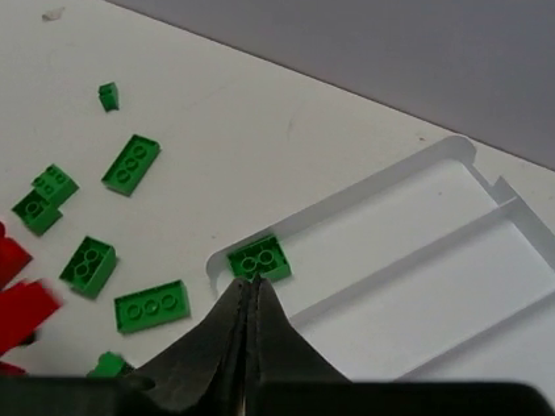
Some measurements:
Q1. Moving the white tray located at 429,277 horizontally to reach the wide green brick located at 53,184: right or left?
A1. left

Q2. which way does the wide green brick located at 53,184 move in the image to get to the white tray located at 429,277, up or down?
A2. down

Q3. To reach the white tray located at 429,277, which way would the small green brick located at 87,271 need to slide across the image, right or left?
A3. right

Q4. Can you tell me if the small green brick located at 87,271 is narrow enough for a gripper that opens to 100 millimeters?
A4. yes

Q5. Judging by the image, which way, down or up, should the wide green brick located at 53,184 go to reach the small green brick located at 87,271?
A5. down

